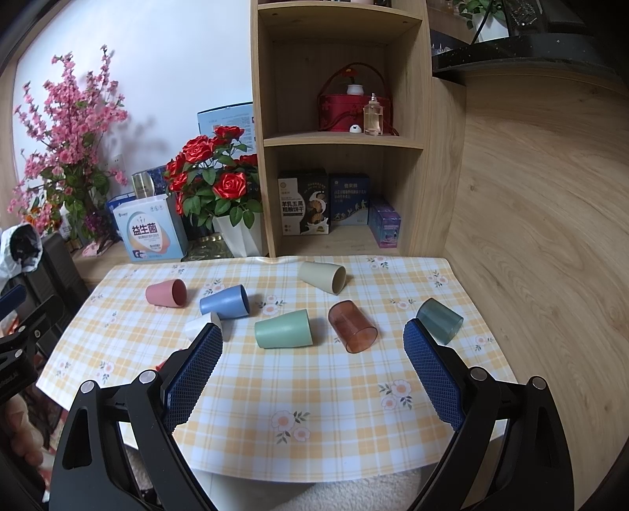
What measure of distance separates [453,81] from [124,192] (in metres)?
1.407

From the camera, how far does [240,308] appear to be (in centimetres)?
49.6

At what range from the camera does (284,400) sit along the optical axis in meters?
0.365

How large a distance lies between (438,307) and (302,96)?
0.802m

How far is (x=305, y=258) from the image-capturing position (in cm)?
71.2

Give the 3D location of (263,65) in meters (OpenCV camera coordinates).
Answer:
(-0.122, -0.510, 0.470)

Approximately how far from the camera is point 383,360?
425mm

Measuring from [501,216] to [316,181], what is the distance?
0.581 m

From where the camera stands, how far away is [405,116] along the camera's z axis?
1.933 feet

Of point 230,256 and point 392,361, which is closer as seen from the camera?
point 392,361

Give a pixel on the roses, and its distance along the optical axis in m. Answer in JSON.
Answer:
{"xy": [212, 173], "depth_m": 0.504}

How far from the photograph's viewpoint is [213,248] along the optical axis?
846mm

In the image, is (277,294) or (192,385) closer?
(192,385)

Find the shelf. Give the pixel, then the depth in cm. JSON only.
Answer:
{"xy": [342, 138], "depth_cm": 52.2}

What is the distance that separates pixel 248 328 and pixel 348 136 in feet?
1.691

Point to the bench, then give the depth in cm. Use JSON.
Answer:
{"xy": [315, 393], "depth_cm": 37.6}

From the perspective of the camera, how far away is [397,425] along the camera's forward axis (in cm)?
31.1

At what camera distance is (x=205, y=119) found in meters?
0.713

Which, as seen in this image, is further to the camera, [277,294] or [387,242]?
[387,242]

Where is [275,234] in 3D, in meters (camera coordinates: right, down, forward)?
(-0.105, -0.079, 0.712)
